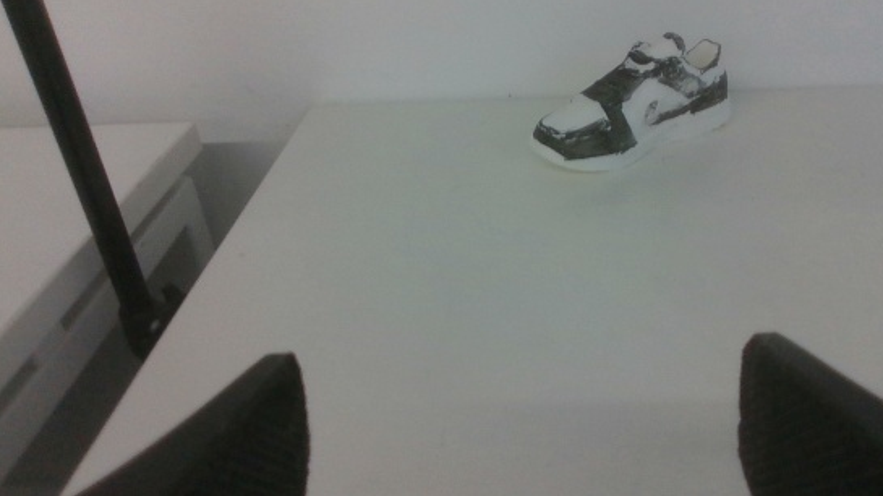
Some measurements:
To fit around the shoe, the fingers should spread 6.7 cm.
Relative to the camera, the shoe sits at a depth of 52.3 cm.
